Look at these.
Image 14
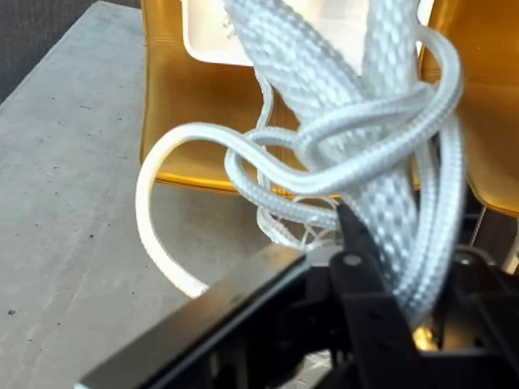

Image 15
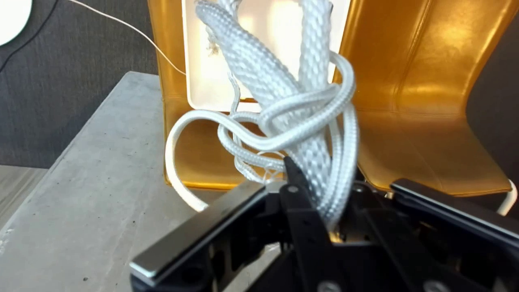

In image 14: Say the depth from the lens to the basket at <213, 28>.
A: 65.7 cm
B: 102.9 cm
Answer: A
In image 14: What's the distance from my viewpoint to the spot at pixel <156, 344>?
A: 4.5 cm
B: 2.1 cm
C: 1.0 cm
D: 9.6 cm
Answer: D
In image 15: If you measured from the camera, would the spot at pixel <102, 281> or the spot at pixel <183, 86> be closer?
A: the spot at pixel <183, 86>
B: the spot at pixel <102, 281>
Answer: B
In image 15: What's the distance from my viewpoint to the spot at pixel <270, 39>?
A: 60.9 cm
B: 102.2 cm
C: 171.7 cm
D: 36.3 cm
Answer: A
